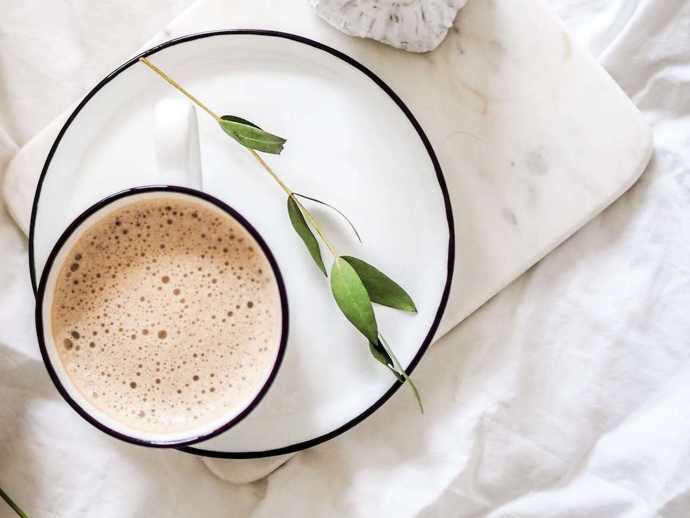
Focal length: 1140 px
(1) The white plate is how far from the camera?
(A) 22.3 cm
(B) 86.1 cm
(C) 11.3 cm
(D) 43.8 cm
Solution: (D) 43.8 cm
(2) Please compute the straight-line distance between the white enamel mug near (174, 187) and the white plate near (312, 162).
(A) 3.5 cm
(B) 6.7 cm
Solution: (B) 6.7 cm
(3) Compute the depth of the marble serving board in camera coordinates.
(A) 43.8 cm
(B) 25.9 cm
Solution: (A) 43.8 cm
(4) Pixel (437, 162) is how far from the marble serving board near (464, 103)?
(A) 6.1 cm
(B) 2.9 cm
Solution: (B) 2.9 cm
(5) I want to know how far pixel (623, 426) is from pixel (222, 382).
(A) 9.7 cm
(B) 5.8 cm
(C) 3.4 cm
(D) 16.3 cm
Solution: (D) 16.3 cm
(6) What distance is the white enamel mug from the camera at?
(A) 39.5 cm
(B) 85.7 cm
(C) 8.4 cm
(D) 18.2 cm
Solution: (A) 39.5 cm
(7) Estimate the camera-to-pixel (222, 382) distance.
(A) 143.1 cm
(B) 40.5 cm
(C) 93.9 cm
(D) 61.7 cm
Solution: (B) 40.5 cm
